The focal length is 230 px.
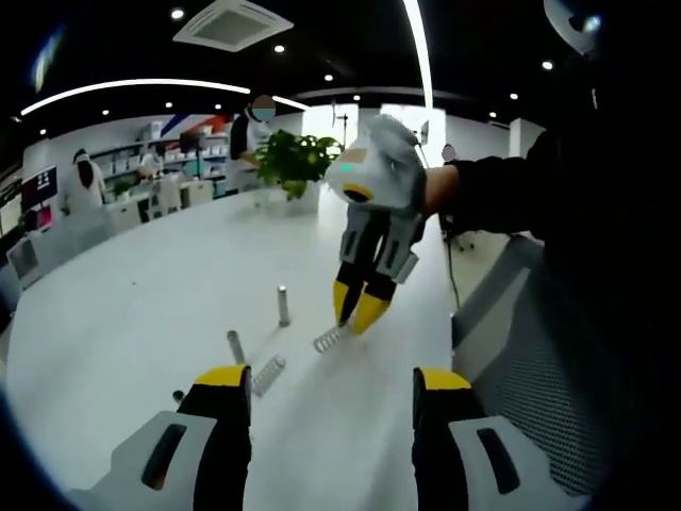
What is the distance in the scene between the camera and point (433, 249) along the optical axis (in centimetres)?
56.6

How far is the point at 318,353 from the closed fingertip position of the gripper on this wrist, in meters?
0.145

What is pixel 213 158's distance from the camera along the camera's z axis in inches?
145.73

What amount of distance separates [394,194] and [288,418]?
0.715 feet

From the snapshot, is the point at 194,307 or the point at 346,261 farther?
the point at 194,307

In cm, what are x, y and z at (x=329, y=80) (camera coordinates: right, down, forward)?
(-20.6, -388.4, 362.0)

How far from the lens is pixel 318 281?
399 millimetres

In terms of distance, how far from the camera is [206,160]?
11.792 ft

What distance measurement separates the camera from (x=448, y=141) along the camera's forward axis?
3978mm

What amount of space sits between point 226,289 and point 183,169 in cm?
437.1

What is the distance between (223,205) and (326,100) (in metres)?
5.043

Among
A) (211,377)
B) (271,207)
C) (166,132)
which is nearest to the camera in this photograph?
(211,377)

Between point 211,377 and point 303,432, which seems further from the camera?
point 303,432

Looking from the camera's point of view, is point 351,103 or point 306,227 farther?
point 351,103

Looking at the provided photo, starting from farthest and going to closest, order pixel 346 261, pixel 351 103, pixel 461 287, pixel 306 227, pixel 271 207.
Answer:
pixel 351 103, pixel 461 287, pixel 271 207, pixel 306 227, pixel 346 261

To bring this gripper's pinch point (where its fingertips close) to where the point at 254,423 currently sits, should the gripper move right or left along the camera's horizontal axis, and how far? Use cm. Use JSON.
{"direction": "left", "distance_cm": 8.2}

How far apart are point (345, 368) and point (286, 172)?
2.325ft

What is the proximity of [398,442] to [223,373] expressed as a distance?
0.534 ft

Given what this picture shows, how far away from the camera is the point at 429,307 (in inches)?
13.33

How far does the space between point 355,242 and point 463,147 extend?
5.160 meters

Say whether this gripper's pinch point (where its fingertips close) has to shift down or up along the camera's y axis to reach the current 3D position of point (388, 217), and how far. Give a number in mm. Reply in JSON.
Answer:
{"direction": "up", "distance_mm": 105}

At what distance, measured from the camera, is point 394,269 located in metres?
0.199

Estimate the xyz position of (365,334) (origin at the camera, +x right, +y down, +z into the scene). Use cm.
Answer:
(3.4, 9.3, 28.3)

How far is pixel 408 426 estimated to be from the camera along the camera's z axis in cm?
16.3

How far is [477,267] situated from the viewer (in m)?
2.383

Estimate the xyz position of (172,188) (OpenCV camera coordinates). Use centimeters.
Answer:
(-199.7, -89.8, 206.4)

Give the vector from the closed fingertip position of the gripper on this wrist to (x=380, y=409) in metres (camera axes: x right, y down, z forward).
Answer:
(0.037, 0.083, 0.068)
